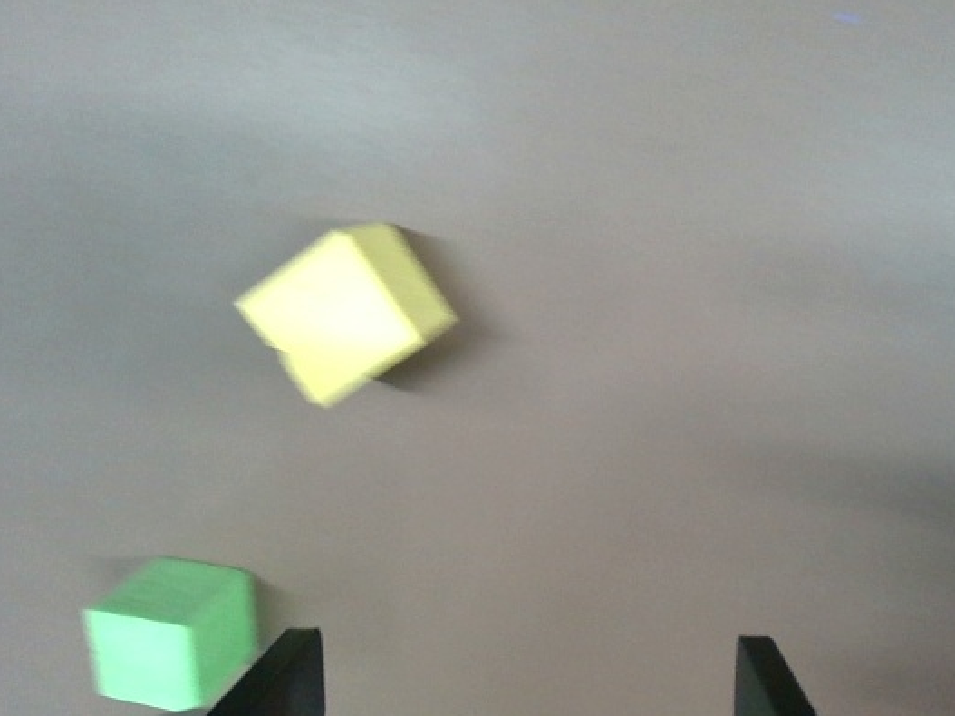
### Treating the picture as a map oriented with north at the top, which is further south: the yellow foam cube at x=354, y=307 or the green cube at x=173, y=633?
the green cube

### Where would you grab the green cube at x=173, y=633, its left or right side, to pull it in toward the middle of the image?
right

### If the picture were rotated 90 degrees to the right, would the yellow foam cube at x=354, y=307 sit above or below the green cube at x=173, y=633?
below

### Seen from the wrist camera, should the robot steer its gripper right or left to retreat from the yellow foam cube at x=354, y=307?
right

